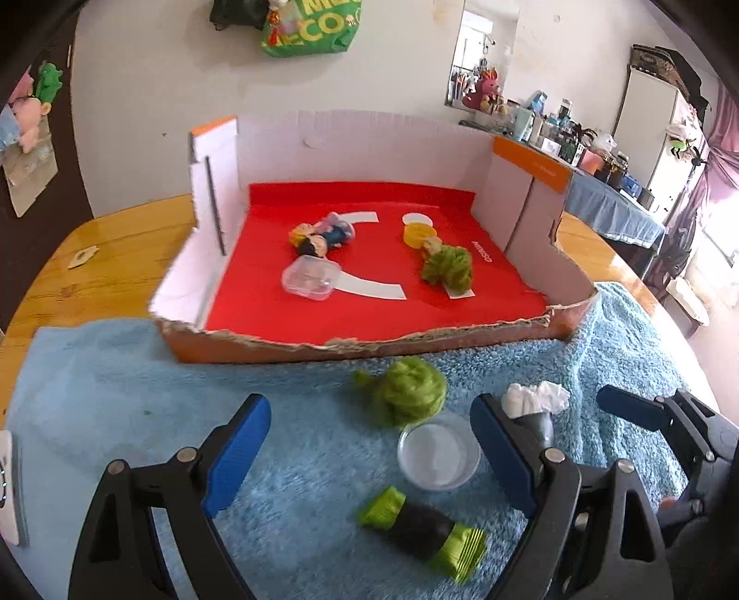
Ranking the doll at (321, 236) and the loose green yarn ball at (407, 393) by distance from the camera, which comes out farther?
doll
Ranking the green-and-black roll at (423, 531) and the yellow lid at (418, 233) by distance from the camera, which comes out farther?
yellow lid
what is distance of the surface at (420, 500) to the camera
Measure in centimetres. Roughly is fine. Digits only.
11
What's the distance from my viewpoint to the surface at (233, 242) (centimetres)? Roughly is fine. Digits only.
23
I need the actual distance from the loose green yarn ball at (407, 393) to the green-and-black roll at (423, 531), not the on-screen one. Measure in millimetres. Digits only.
62
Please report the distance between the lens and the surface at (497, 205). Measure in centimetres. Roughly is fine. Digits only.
27
